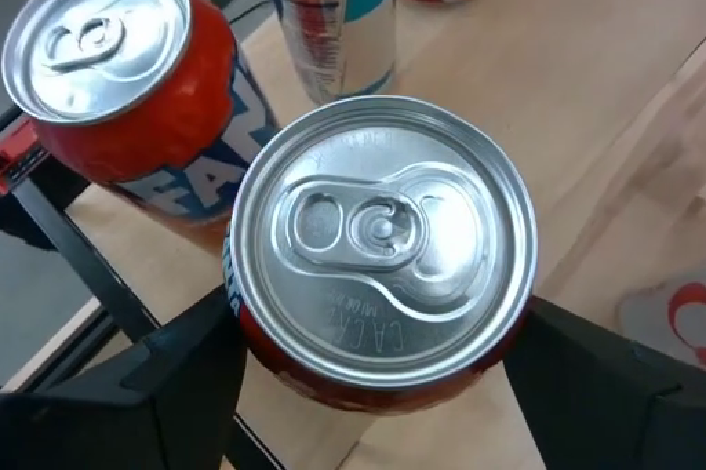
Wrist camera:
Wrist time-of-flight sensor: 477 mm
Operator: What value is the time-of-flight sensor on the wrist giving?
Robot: The wrist time-of-flight sensor reads 477 mm.
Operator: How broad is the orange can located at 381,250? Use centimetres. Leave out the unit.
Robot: 5.7
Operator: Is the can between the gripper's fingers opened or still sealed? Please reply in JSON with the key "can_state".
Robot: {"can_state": "sealed"}
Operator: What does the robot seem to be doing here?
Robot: Gripping a drink can
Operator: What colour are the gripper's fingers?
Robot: Black
